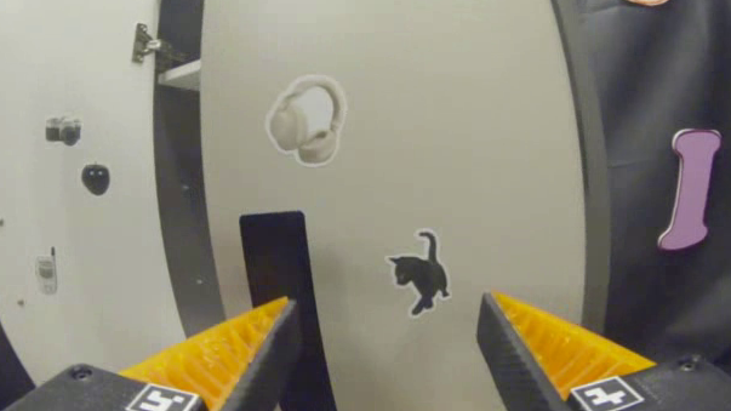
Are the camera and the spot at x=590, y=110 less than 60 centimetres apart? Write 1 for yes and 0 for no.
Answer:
1
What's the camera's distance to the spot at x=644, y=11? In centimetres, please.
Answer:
Roughly 59.1 centimetres from the viewpoint.
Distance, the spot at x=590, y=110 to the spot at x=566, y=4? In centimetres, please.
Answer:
approx 9.9 centimetres
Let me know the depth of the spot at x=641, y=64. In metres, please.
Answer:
Looks like 0.619 metres.
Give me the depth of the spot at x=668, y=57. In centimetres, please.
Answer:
I'd estimate 59.3 centimetres.
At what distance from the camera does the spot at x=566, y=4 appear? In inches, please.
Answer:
Approximately 9.2 inches.
